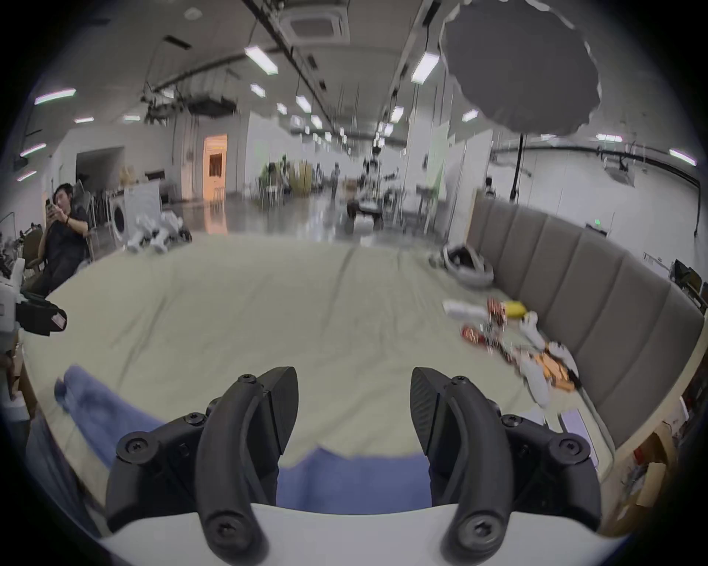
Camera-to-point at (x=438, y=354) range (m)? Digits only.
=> 0.410
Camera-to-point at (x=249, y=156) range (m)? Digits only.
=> 5.587
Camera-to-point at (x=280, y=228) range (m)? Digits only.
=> 3.242
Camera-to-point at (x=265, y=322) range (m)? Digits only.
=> 0.436
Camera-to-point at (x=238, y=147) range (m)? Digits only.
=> 5.343
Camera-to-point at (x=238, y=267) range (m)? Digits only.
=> 0.656
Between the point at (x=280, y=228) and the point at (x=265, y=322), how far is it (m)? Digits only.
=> 3.140
